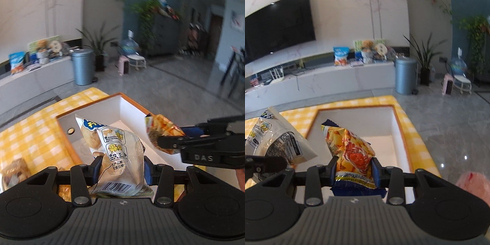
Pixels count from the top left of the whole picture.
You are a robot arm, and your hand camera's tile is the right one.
In this image, the depth of the orange-yellow chip bag located at (352,149) is roughly 14 cm.
The grey bin located at (405,75) has a depth from the camera of 146 cm.
Along the camera's viewing axis, pixel (277,76) is 157 cm out.
Comparing pixel (327,96) and pixel (376,155), the smaller distance from the camera belongs to pixel (376,155).
Between pixel (260,70) and pixel (362,100), the greater distance from the camera belongs to pixel (260,70).
